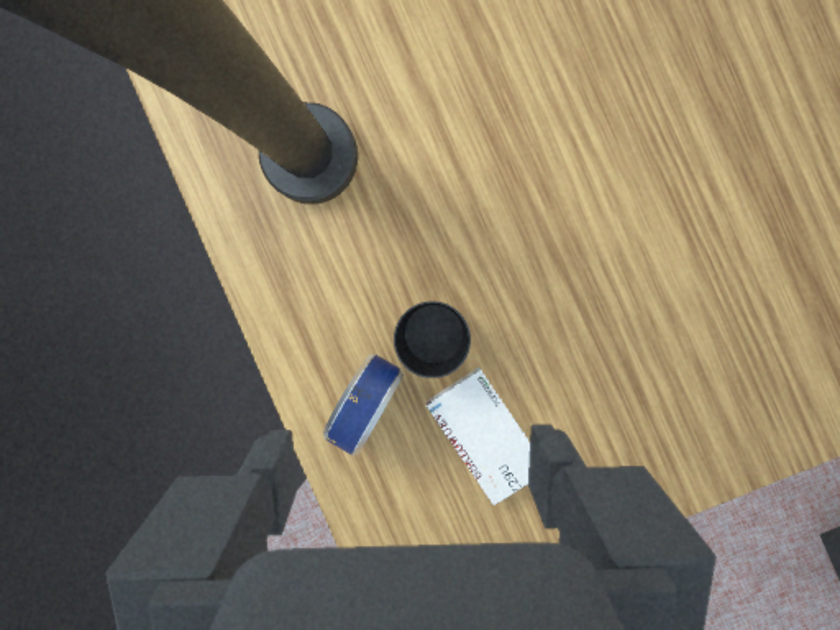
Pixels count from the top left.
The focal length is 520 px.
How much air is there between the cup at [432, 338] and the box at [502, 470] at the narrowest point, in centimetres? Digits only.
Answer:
1.9
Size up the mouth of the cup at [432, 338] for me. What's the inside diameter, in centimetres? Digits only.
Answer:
6.0
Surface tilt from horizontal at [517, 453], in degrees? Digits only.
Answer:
0
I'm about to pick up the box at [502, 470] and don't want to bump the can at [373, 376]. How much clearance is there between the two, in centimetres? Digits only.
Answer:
3.1
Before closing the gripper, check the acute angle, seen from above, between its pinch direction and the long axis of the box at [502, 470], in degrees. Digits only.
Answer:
57
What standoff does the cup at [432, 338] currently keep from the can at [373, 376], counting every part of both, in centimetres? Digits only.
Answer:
0.9
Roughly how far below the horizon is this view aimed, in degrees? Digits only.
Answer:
86
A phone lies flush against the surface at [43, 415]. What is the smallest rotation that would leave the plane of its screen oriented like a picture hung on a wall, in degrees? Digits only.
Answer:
0
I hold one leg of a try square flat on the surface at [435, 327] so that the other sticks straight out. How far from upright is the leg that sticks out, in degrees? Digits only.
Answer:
0
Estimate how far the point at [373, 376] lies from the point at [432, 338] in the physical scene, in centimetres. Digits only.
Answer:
8.6
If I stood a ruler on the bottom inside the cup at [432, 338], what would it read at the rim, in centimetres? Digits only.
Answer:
6.8
